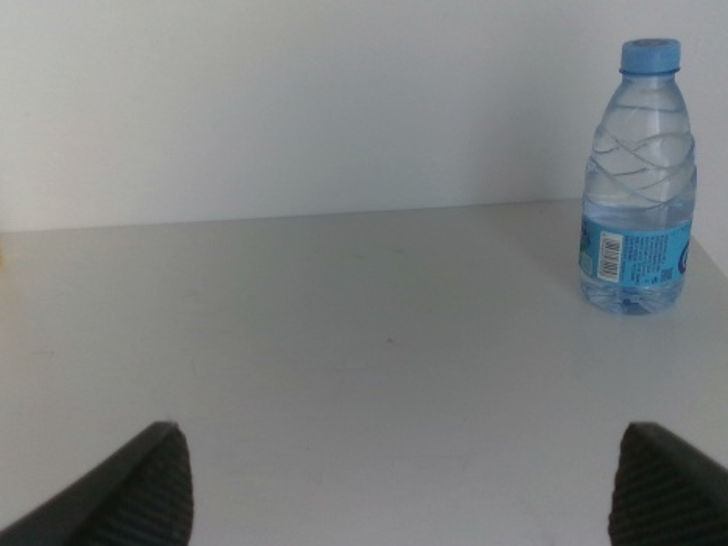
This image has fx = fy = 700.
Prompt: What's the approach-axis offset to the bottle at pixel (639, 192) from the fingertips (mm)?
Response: 303 mm

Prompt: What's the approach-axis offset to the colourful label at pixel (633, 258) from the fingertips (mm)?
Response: 302 mm

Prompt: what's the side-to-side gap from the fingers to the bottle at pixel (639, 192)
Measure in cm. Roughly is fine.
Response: right: 15 cm

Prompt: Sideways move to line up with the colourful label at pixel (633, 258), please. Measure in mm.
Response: right: 152 mm

